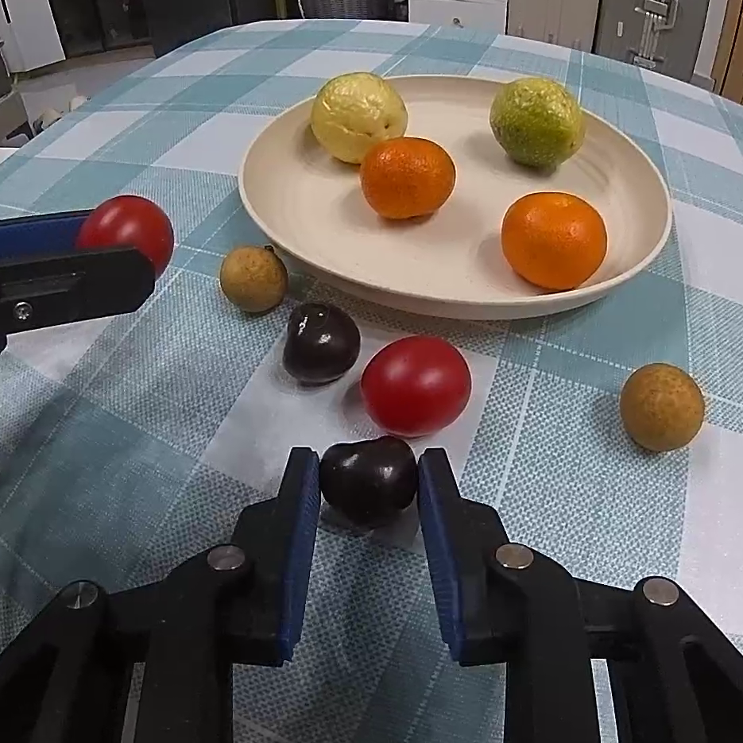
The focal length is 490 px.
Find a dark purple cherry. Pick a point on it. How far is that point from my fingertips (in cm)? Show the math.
Where the fingertips would meet: pixel (370, 480), depth ≈ 12.9 cm
Dark purple cherry: pixel (369, 481), depth ≈ 11.7 cm
Ahead = object depth - fingertip depth = 11.7 - 12.9 = -1.2 cm
Right of the fingertips ≈ 0.0 cm
Down from the fingertips ≈ -0.3 cm
Straight-line distance = √(ahead² + right² + down²) = √((-1.2)² + 0.0² + (-0.3)²) = 1.2 cm
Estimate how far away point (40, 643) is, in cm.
5.2
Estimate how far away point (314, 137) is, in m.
0.252
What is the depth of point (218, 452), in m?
0.147
